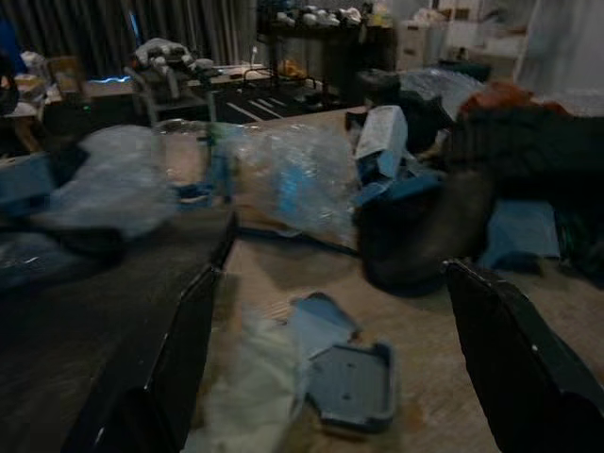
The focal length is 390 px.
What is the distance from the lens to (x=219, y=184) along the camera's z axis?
1.092 feet

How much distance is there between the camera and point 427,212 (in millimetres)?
300

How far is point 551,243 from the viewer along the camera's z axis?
28.2cm

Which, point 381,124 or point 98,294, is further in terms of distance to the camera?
point 381,124

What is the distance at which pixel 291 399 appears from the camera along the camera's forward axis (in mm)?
174

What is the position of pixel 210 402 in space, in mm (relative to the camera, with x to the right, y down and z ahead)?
(-42, 78, 170)

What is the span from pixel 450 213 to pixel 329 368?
0.500 ft

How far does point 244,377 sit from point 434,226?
175 mm

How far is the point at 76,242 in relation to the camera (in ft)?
0.72

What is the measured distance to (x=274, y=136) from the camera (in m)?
0.33

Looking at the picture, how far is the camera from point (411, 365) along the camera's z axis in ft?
0.68

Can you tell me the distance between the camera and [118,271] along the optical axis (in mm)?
214

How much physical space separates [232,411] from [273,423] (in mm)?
18

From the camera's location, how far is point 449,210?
290mm

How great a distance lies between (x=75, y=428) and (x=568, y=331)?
0.26 meters

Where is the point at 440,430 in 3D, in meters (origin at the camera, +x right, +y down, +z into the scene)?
(0.061, 0.093, 0.177)

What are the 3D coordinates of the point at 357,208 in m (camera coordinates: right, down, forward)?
(0.042, -0.015, 0.323)

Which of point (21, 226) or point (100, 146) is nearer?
point (21, 226)

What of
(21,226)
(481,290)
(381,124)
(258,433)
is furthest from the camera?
(381,124)

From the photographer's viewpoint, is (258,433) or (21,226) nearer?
(258,433)

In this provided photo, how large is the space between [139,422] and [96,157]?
0.23 metres

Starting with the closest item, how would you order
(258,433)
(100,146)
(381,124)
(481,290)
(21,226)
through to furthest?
(481,290)
(258,433)
(21,226)
(100,146)
(381,124)

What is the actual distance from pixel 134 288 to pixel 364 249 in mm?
166
